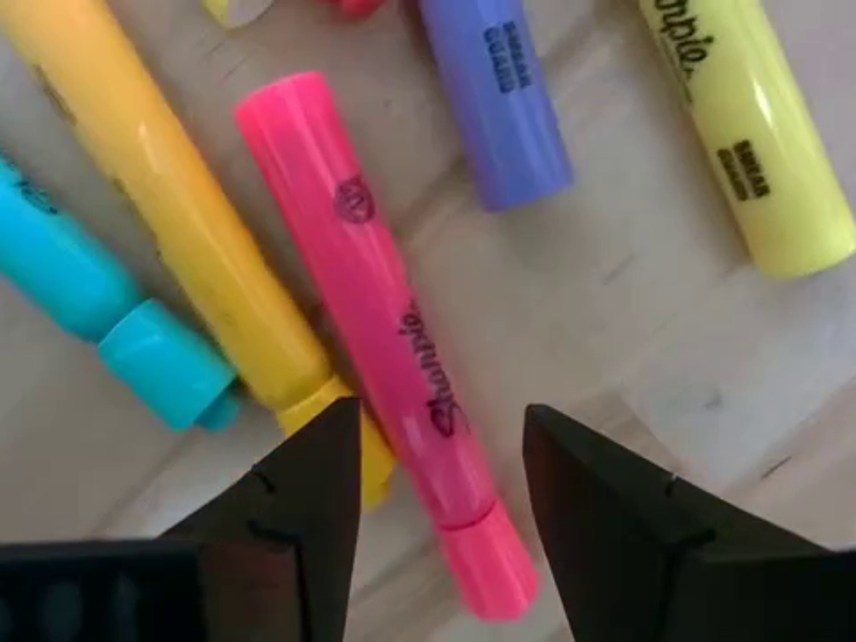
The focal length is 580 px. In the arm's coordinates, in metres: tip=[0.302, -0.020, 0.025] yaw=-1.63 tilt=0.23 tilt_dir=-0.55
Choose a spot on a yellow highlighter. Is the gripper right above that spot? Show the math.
Yellow highlighter: at (179, 232)
Going straight down, the gripper lands at: (445, 419)
Offset right in the image ≈ -0.049 m
Offset up in the image ≈ 0.036 m
Image right, in the arm's axes = (cos(yaw), sin(yaw)) = (cos(-1.63), sin(-1.63)) = (-0.059, -0.998)
Image up, in the arm's axes = (-sin(yaw), cos(yaw)) = (0.998, -0.059)
Move = offset right × image right + offset up × image up = -0.049 × (-0.059, -0.998) + 0.036 × (0.998, -0.059) = (0.039, 0.047) m
Target = tip + move = (0.302, -0.020) + (0.039, 0.047) = (0.341, 0.027) m
Length of the move = √(0.039² + 0.047²) = 0.061 m
Lined up (within 0.02 m)? 0.061 ≥ 0.02, so no
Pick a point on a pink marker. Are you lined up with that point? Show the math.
Pink marker: at (391, 330)
Going straight down, the gripper lands at: (445, 419)
Offset right in the image ≈ -0.011 m
Offset up in the image ≈ 0.018 m
Image right, in the arm's axes = (cos(yaw), sin(yaw)) = (cos(-1.63), sin(-1.63)) = (-0.059, -0.998)
Image up, in the arm's axes = (-sin(yaw), cos(yaw)) = (0.998, -0.059)
Move = offset right × image right + offset up × image up = -0.011 × (-0.059, -0.998) + 0.018 × (0.998, -0.059) = (0.019, 0.010) m
Target = tip + move = (0.302, -0.020) + (0.019, 0.010) = (0.321, -0.010) m
Length of the move = √(0.019² + 0.010²) = 0.021 m
Lined up (within 0.02 m)? 0.021 ≥ 0.02, so no
